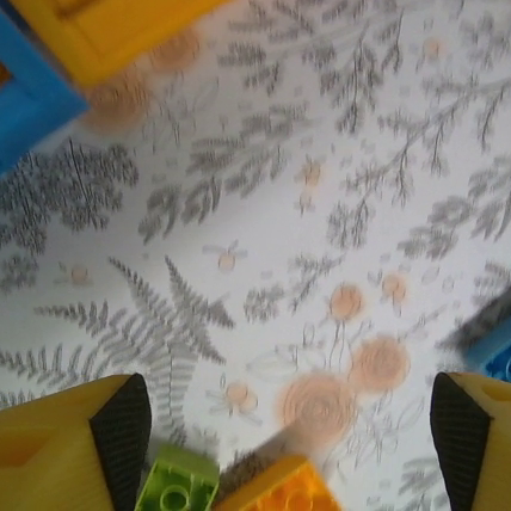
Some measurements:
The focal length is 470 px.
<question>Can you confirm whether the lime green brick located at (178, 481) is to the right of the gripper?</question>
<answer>Nope</answer>
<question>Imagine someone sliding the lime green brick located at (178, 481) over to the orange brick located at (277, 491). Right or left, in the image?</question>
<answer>right</answer>
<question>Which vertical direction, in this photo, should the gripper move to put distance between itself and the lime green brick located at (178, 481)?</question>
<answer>up</answer>
